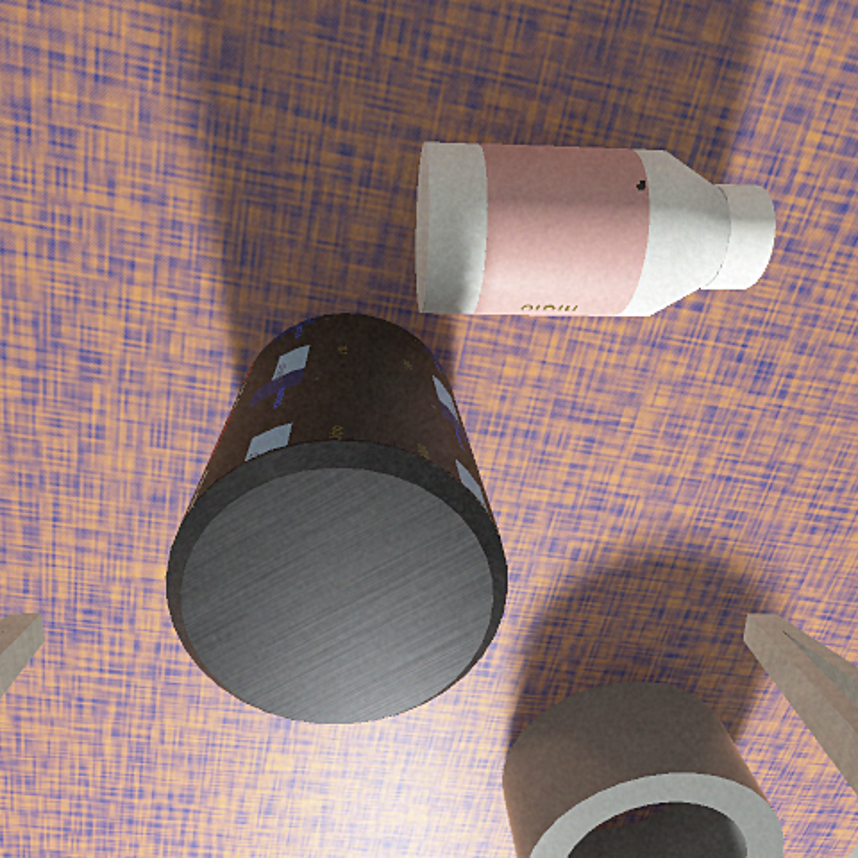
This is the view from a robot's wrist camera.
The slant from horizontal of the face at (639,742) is 90°.
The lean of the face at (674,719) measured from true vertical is 0°.
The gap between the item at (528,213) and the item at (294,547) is 1.1 centimetres.
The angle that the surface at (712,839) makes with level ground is 90°.
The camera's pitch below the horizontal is 66°.
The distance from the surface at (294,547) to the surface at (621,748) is 19.8 centimetres.
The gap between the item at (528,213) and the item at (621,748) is 17.0 centimetres.
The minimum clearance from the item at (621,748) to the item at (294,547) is 12.5 centimetres.
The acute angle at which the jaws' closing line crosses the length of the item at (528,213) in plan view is 1°.
